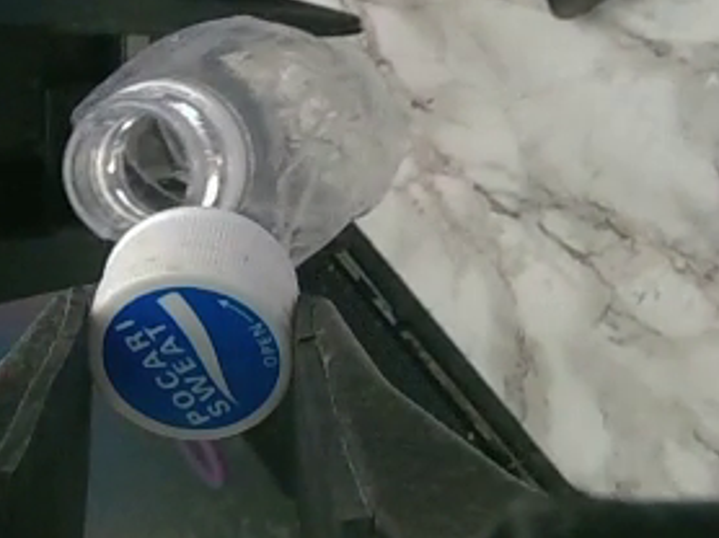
Question: Is the gap between the camera and point (505,239) smaller than 10 inches?
Answer: no

Question: Compute the depth of point (226,314) in camera coordinates. Measure in inches.
Answer: 5.1 inches

Question: Which sits further from the lens, point (435,386) or point (665,55)?
Answer: point (435,386)

Question: Which has the lower depth value, point (536,50) or point (14,381)?
Answer: point (14,381)

